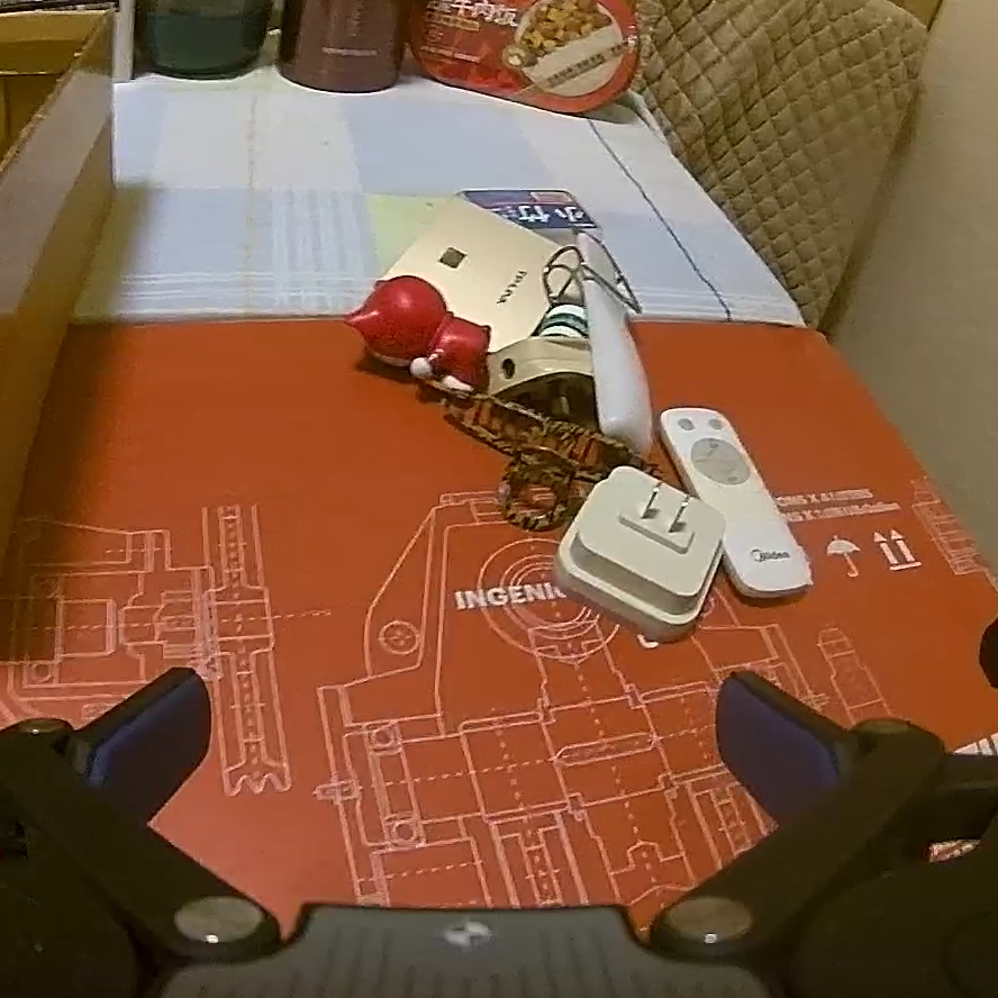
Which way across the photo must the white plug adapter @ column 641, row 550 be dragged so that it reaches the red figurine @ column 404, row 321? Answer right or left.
left

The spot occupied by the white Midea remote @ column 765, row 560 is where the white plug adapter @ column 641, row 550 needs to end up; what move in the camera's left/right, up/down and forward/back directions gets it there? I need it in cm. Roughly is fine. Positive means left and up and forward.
[-6, -1, 3]

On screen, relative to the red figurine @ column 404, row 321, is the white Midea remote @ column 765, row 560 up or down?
down

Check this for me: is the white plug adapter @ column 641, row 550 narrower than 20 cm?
yes

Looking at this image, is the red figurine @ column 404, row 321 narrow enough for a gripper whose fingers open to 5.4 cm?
yes

